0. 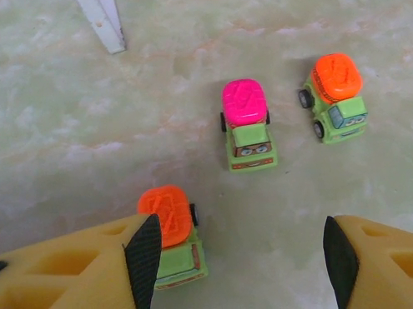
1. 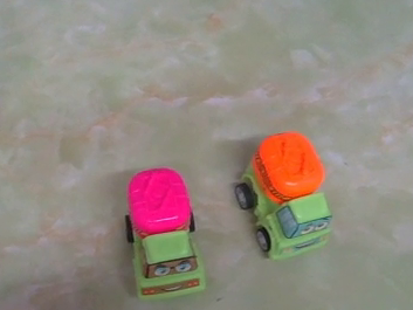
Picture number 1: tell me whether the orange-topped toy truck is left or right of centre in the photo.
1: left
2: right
2

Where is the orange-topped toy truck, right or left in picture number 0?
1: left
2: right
2

